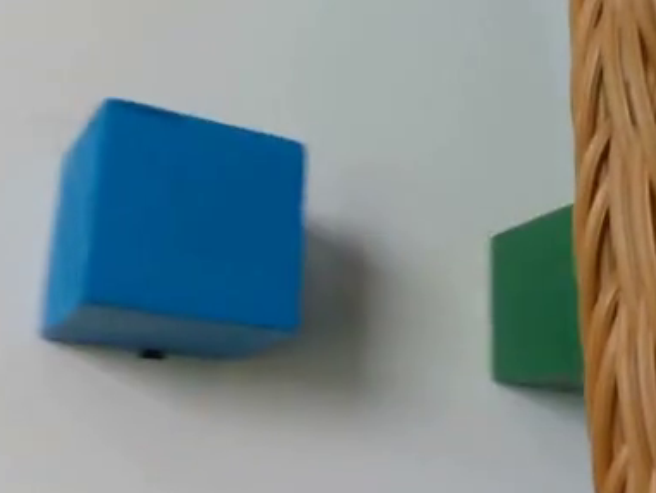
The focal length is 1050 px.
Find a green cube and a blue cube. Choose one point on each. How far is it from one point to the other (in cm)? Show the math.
Green cube: at (536, 324), depth ≈ 31.7 cm
Blue cube: at (179, 230), depth ≈ 24.9 cm
Gap across the image ≈ 9.5 cm
Depth gap = 31.7 - 24.9 = 6.8 cm
Distance = √(gap across the image² + depth gap²) = √(9.5² + 6.8²) = 11.7 cm
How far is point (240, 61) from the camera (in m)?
0.330
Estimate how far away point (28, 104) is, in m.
0.292
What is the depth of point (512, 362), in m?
0.328
